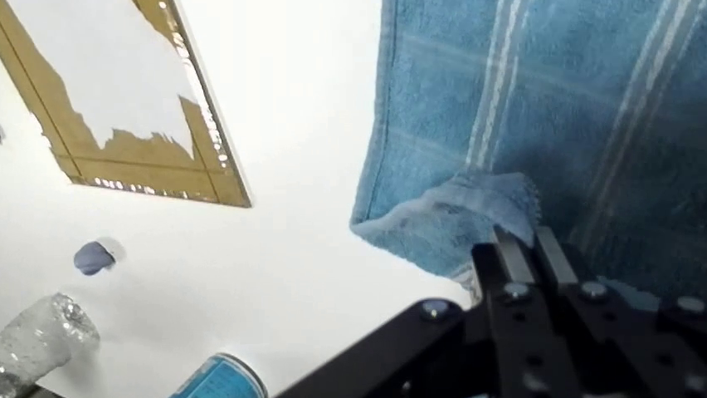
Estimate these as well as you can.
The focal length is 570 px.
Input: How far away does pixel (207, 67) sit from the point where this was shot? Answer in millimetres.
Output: It's 335 millimetres away.
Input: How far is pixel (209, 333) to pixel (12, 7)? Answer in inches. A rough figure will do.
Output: I'd say 11 inches.
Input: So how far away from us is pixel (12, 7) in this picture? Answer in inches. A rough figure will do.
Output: Estimated at 16 inches.
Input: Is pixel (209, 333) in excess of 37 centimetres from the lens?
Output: Yes.
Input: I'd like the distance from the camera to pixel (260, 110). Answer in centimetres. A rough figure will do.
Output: 33 centimetres or so.
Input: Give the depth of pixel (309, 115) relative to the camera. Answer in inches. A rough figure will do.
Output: I'd say 12 inches.
